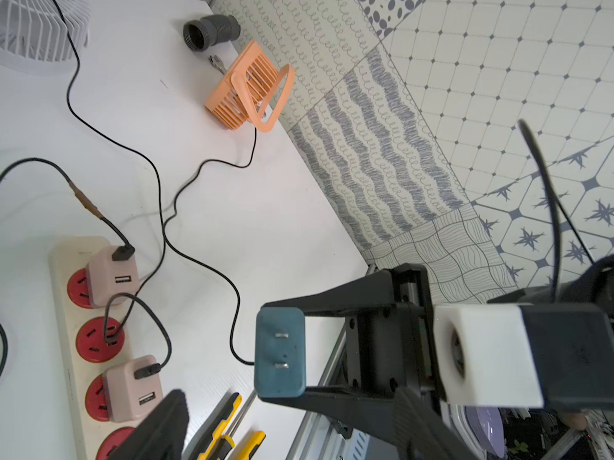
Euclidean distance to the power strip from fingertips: 25.6 cm
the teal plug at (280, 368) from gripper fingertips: 5.4 cm
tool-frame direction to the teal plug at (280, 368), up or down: down
